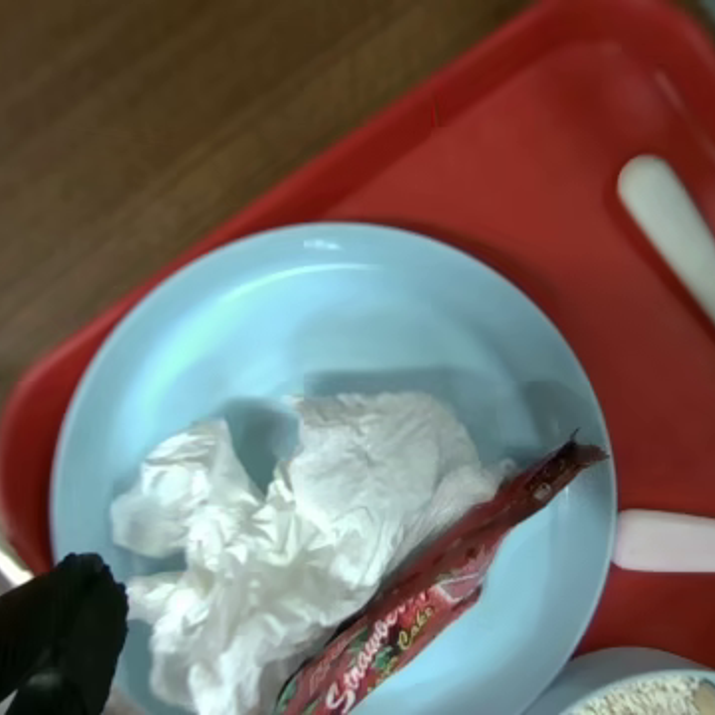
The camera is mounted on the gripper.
Turn this picture through a half turn: is the red tray seen at column 600, row 82 then on the left or right of it?
1. right
2. left
2. left
If someone looks at a mirrored copy of this photo, which side, right or left, should they search for the small bowl seen at column 600, row 672?
1. right
2. left
2. left
